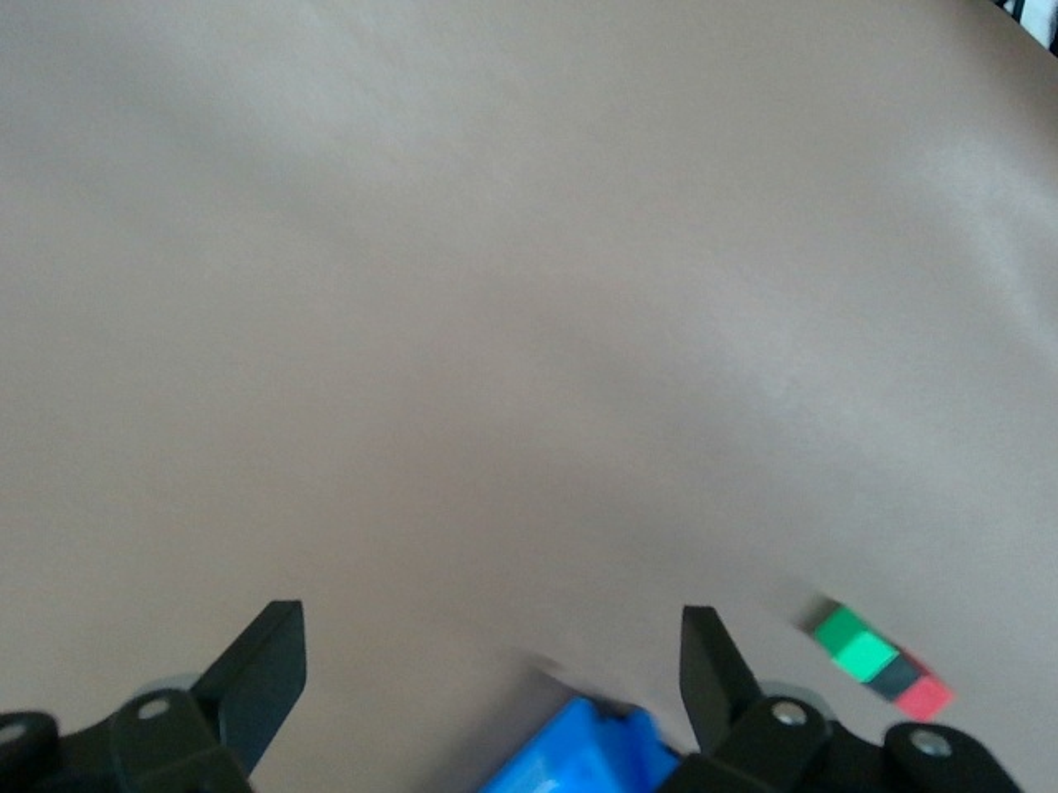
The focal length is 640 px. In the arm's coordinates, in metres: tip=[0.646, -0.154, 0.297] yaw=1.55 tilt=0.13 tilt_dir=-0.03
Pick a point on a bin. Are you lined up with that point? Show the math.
Bin: at (587, 752)
Going straight down, the gripper lands at: (519, 401)
Error right in the picture: about 0.045 m
Error up in the picture: about -0.252 m
Picture right, in the arm's axes = (cos(yaw), sin(yaw)) = (cos(1.55), sin(1.55)) = (0.021, 1.000)
Picture up, in the arm's axes = (-sin(yaw), cos(yaw)) = (-1.000, 0.021)
Move = error right * picture right + error up * picture up = 0.045 * (0.021, 1.000) + (-0.252) * (-1.000, 0.021) = (0.253, 0.040) m
New position = tip + move = (0.646, -0.154) + (0.253, 0.040) = (0.899, -0.114) m
Length of the move = sqrt(0.253^2 + 0.040^2) = 0.256 m
Lined up (within 0.02 m)? 0.256 >= 0.02, so no
